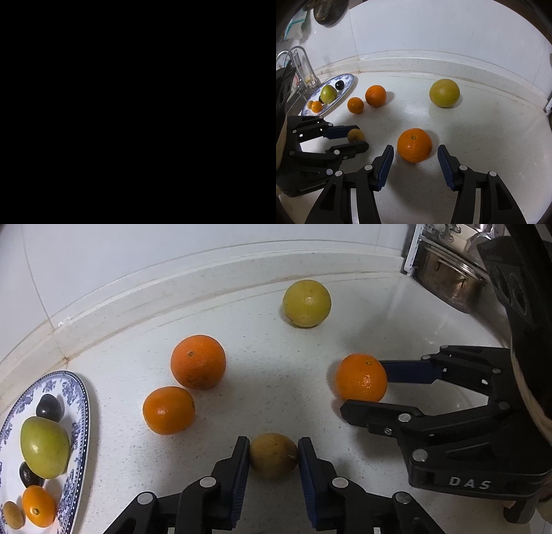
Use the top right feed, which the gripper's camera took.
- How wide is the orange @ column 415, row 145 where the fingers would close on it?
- 40 mm
